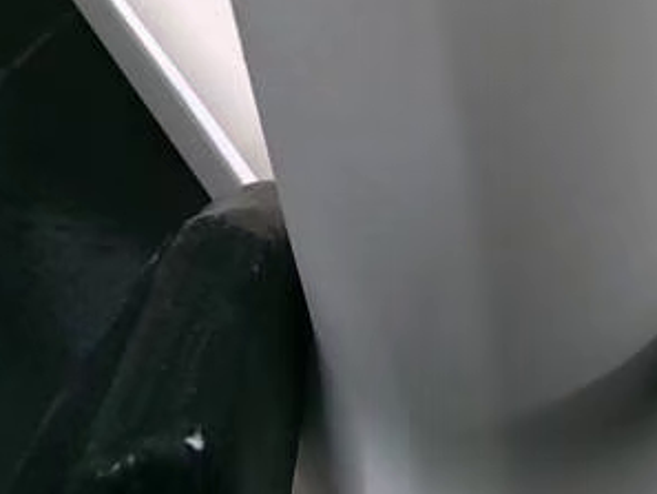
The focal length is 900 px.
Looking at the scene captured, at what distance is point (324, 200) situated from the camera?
0.206 ft

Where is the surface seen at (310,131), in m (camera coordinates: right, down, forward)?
(-0.001, -0.008, 0.059)

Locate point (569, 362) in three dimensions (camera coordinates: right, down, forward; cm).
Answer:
(1.8, 0.8, 6.6)

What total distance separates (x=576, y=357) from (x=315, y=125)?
0.026 m

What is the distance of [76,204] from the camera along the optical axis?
0.173 m

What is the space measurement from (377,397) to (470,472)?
0.036 ft

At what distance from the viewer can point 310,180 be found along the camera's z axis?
63mm

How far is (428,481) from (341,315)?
1.9 centimetres

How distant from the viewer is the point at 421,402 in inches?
2.79

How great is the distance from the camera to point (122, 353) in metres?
0.064

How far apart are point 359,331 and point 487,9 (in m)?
0.028

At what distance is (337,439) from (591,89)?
0.138 feet

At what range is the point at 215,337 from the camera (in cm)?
6.3

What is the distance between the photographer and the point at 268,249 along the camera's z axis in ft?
0.233

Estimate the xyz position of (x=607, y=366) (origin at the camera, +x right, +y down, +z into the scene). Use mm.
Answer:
(21, 9, 67)

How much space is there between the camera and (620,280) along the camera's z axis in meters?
0.061

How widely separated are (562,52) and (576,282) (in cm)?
1.7

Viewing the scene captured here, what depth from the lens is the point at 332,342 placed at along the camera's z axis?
72mm
